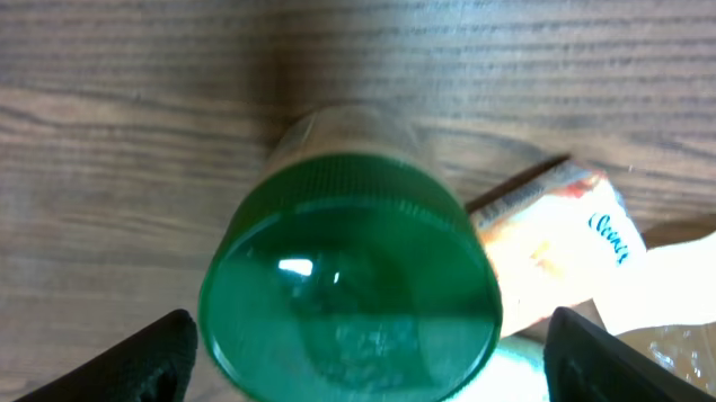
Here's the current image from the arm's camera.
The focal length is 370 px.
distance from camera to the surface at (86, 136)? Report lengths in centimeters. 14.7 centimeters
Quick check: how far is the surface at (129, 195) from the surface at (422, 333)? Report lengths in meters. 0.142 meters
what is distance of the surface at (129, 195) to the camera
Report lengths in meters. 0.158 meters
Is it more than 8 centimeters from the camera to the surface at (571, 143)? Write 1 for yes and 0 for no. 1
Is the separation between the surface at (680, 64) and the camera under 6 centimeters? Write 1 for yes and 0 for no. 0
